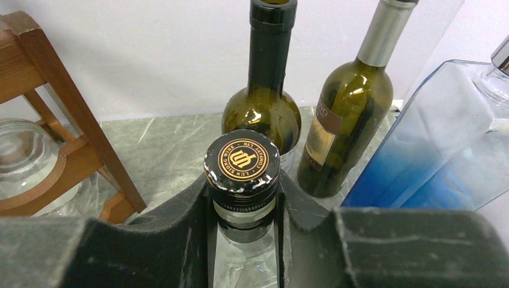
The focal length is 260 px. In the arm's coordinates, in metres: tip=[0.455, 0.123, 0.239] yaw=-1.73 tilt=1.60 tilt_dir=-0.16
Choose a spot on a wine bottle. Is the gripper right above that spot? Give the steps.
Wine bottle: pixel (356, 96)
Where the gripper would land: (245, 281)
Gap right in the image ≈ 0.104 m
Gap up in the image ≈ 0.123 m
Image right, in the arm's axes = (cos(yaw), sin(yaw)) = (cos(-1.73), sin(-1.73)) = (-0.159, -0.987)
Image up, in the arm's axes = (-sin(yaw), cos(yaw)) = (0.987, -0.159)
Move = gap right × image right + gap up × image up = 0.104 × (-0.159, -0.987) + 0.123 × (0.987, -0.159) = (0.105, -0.122) m
Goal = tip + move = (0.455, 0.123) + (0.105, -0.122) = (0.560, 0.001) m
Distance to move = √(0.105² + (-0.122)²) = 0.161 m
Lined up (within 0.02 m)? 0.161 ≥ 0.02, so no
